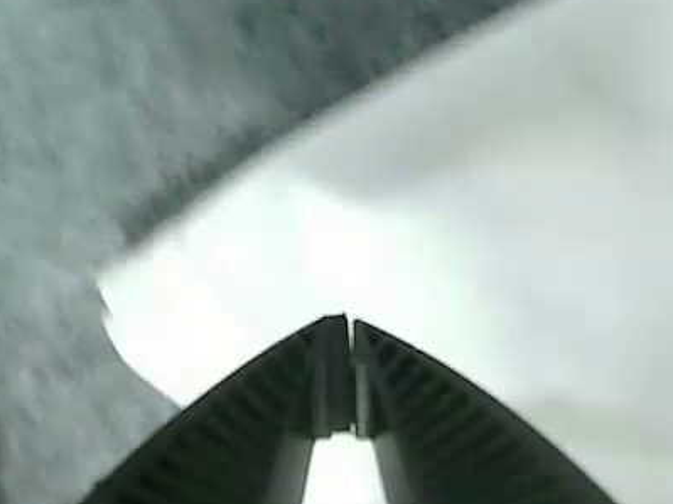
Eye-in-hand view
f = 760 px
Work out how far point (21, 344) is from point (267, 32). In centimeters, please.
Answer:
8.8
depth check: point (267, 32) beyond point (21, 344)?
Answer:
no
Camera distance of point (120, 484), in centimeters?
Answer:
9.2
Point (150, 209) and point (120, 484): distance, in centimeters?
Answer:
7.6
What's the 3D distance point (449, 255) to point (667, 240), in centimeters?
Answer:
4.5
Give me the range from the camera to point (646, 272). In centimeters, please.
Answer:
15.7
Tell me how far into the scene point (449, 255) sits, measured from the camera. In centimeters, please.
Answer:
15.8
